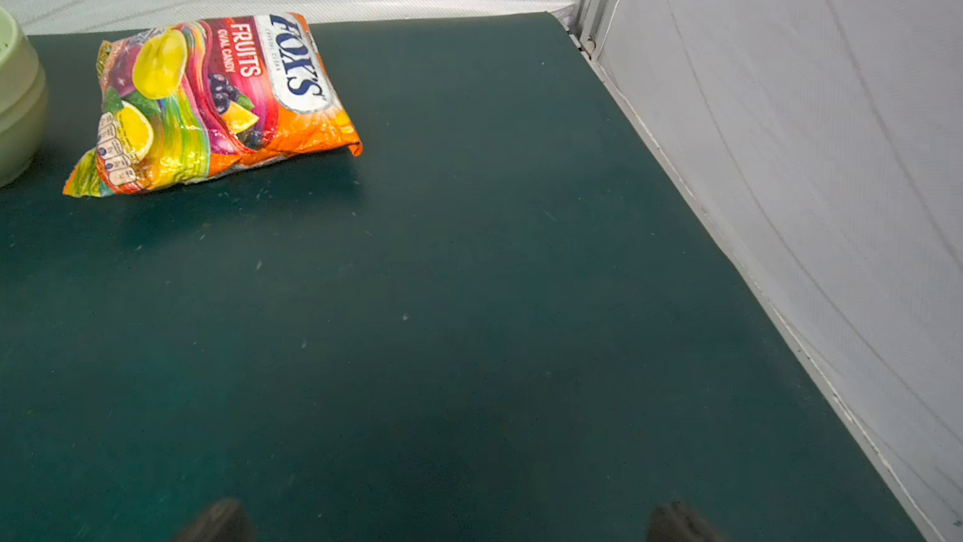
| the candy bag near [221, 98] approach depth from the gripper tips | 0.204 m |
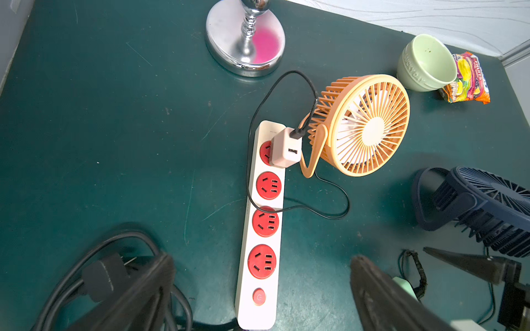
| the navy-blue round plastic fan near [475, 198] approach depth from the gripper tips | 0.150 m |
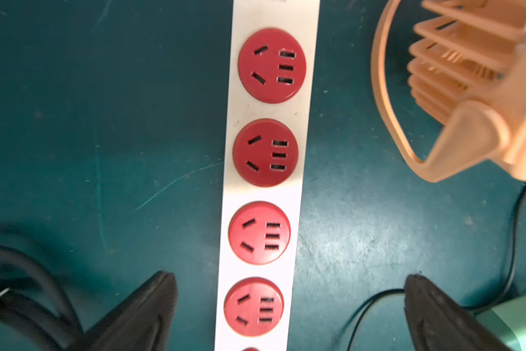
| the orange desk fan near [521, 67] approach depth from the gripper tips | 0.015 m |
